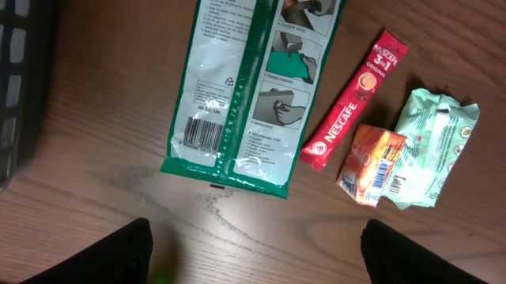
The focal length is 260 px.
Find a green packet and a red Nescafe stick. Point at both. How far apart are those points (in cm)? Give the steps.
Green packet: pixel (436, 122), depth ≈ 26.3 cm
Red Nescafe stick: pixel (389, 50), depth ≈ 25.7 cm
Gap across the image ≈ 8.9 cm
Depth gap = 26.3 - 25.7 = 0.6 cm
Distance = √(gap across the image² + depth gap²) = √(8.9² + 0.6²) = 8.9 cm
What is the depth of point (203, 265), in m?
0.310
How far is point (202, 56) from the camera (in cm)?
24.6
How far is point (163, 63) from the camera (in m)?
0.255
